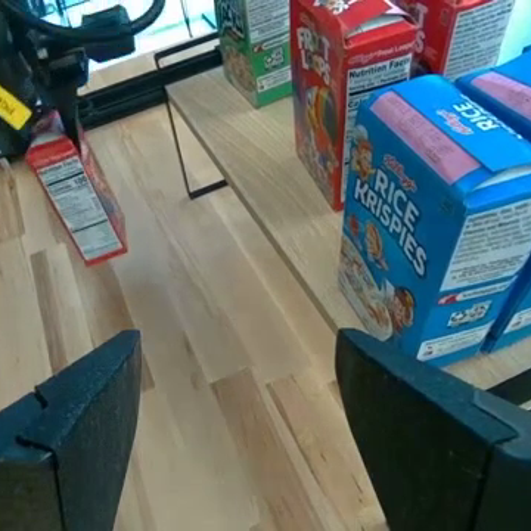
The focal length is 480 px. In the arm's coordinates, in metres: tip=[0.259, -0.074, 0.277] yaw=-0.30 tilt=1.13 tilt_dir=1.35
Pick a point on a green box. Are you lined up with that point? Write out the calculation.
Green box: pixel (264, 37)
Spot straight below the gripper: below the image
Offset right in the image ≈ 0.029 m
Offset up in the image ≈ 0.331 m
Image right, in the arm's axes = (cos(yaw), sin(yaw)) = (cos(-0.30), sin(-0.30)) = (0.955, -0.296)
Image up, in the arm's axes = (-sin(yaw), cos(yaw)) = (0.296, 0.955)
Move = offset right × image right + offset up × image up = 0.029 × (0.955, -0.296) + 0.331 × (0.296, 0.955) = (0.126, 0.308) m
New position = tip + move = (0.259, -0.074) + (0.126, 0.308) = (0.385, 0.234) m
Length of the move = √(0.126² + 0.308²) = 0.333 m
Lined up (within 0.02 m)? 0.333 ≥ 0.02, so no
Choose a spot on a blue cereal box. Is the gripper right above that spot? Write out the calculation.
Blue cereal box: pixel (457, 189)
Spot straight below the gripper: below the image
Offset right in the image ≈ 0.072 m
Offset up in the image ≈ 0.063 m
Image right, in the arm's axes = (cos(yaw), sin(yaw)) = (cos(-0.30), sin(-0.30)) = (0.955, -0.296)
Image up, in the arm's axes = (-sin(yaw), cos(yaw)) = (0.296, 0.955)
Move = offset right × image right + offset up × image up = 0.072 × (0.955, -0.296) + 0.063 × (0.296, 0.955) = (0.087, 0.039) m
New position = tip + move = (0.259, -0.074) + (0.087, 0.039) = (0.346, -0.035) m
Length of the move = √(0.087² + 0.039²) = 0.095 m
Lined up (within 0.02 m)? 0.095 ≥ 0.02, so no
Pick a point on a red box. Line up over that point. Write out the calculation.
Red box: pixel (67, 170)
Spot straight below the gripper: below the image
Offset right in the image ≈ -0.140 m
Offset up in the image ≈ 0.261 m
Image right, in the arm's axes = (cos(yaw), sin(yaw)) = (cos(-0.30), sin(-0.30)) = (0.955, -0.296)
Image up, in the arm's axes = (-sin(yaw), cos(yaw)) = (0.296, 0.955)
Move = offset right × image right + offset up × image up = -0.140 × (0.955, -0.296) + 0.261 × (0.296, 0.955) = (-0.056, 0.291) m
New position = tip + move = (0.259, -0.074) + (-0.056, 0.291) = (0.203, 0.217) m
Length of the move = √((-0.056)² + 0.291²) = 0.296 m
Already lined up (within 0.02 m)? 0.296 ≥ 0.02, so no
